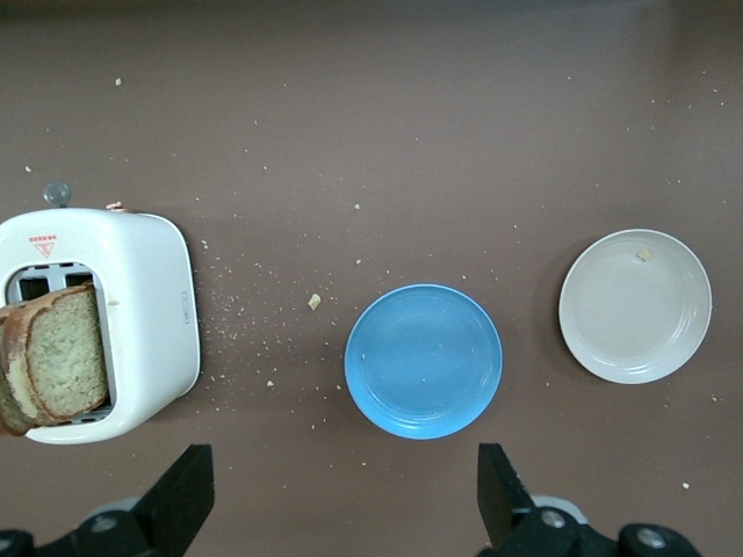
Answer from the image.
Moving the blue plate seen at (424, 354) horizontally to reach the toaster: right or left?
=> Left.
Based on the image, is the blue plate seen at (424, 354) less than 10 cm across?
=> No.
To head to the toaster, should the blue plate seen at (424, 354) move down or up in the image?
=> Up.
